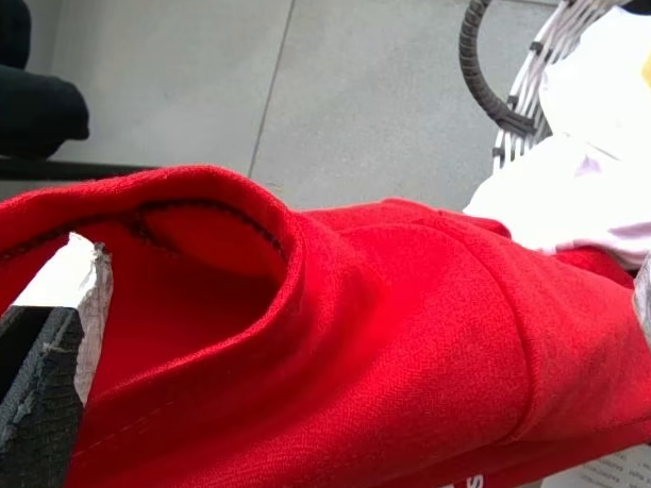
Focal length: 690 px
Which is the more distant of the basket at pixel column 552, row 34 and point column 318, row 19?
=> point column 318, row 19
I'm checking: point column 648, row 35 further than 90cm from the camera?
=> no
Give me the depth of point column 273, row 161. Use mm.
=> 1112mm
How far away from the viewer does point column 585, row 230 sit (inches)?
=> 19.0in
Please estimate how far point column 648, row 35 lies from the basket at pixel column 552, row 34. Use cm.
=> 6.4cm
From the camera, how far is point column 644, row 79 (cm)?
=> 46.5cm
